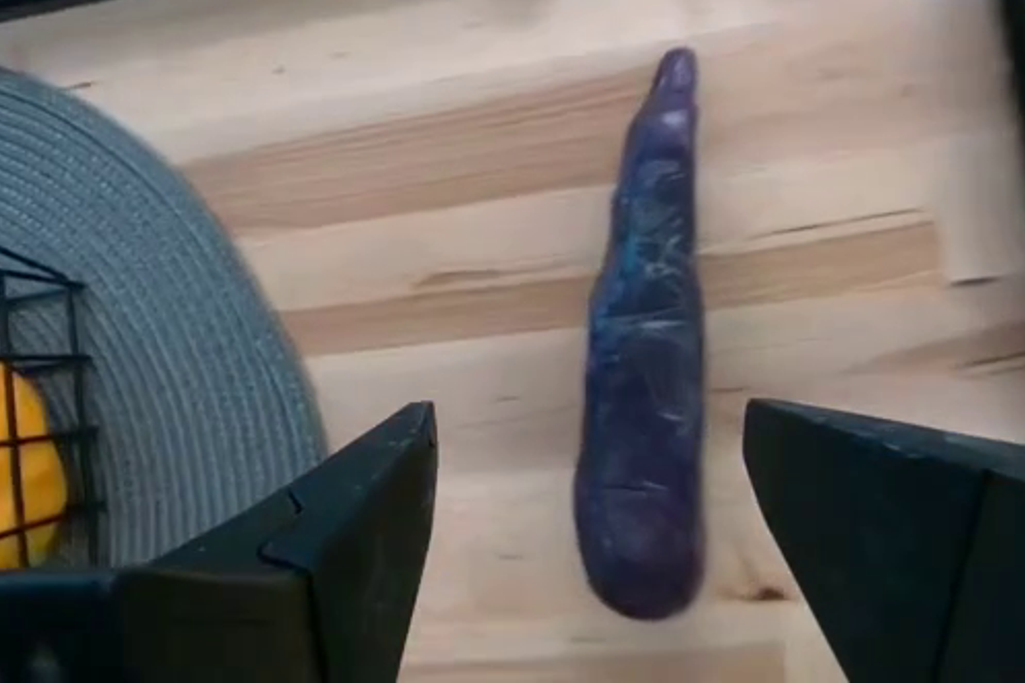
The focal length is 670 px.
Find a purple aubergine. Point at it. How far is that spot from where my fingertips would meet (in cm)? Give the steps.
Where the fingertips would meet: pixel (595, 426), depth: about 10.9 cm
Purple aubergine: pixel (646, 353), depth: about 18.1 cm
Ahead = object depth - fingertip depth = 18.1 - 10.9 = 7.2 cm
Right of the fingertips: about 2.1 cm
Down from the fingertips: about -0.7 cm
Distance = sqrt(ahead^2 + right^2 + down^2) = sqrt(7.2^2 + 2.1^2 + (-0.7)^2) = 7.5 cm
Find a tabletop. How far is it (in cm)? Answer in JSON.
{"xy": [477, 250], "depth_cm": 22.4}
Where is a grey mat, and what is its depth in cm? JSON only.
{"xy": [170, 269], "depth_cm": 23.7}
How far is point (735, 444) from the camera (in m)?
0.208
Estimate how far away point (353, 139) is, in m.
0.233
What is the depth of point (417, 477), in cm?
9.1
